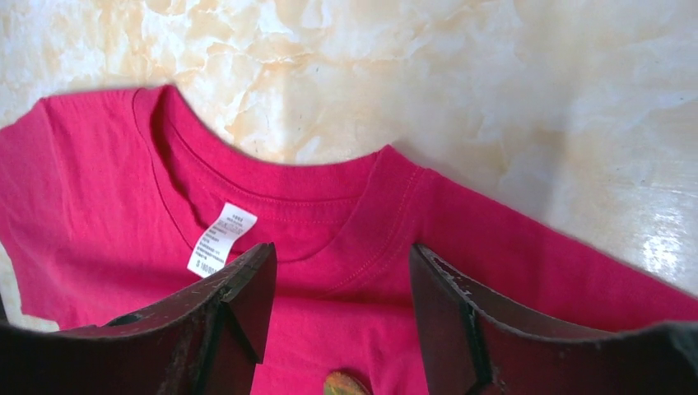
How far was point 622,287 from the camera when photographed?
11.6 cm

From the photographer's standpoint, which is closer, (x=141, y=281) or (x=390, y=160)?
(x=390, y=160)

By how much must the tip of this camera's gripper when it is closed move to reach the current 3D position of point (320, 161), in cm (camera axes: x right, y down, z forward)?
(-1.0, -3.9, 2.0)

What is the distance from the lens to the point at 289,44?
0.544 ft

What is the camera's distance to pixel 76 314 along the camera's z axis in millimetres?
320

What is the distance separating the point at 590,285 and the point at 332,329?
0.362 ft

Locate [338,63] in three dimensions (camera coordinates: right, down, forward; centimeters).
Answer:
(-0.5, -6.0, 15.5)

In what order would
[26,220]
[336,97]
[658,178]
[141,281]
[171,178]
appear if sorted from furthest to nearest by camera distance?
1. [26,220]
2. [141,281]
3. [171,178]
4. [336,97]
5. [658,178]

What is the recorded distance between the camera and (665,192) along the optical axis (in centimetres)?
10.9

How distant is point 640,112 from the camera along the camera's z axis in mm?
109

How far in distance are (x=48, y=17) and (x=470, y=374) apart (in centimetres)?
35.6

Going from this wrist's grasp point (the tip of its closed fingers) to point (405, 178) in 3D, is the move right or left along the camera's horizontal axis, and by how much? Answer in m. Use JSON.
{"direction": "right", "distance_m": 0.027}

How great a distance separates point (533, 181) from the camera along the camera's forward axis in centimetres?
12.6

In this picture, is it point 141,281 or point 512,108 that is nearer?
point 512,108

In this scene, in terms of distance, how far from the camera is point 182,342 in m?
0.06

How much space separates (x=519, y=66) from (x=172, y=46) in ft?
0.61

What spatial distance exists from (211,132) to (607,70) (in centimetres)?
18.4

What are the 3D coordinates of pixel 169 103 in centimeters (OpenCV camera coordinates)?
(-10.8, -5.8, 21.1)

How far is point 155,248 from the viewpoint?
0.803 feet

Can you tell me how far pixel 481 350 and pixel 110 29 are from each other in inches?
11.02

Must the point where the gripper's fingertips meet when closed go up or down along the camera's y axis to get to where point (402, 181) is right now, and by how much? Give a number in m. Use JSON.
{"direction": "up", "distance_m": 0.028}

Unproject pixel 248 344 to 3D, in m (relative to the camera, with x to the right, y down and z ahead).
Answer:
(-0.030, 0.043, 0.105)

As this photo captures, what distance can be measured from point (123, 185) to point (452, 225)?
9.07 inches

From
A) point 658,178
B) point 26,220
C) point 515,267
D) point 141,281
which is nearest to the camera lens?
point 658,178

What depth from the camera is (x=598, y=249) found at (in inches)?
4.72

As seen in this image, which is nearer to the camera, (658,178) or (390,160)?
(658,178)

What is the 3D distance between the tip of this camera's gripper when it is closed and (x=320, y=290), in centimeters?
4.0
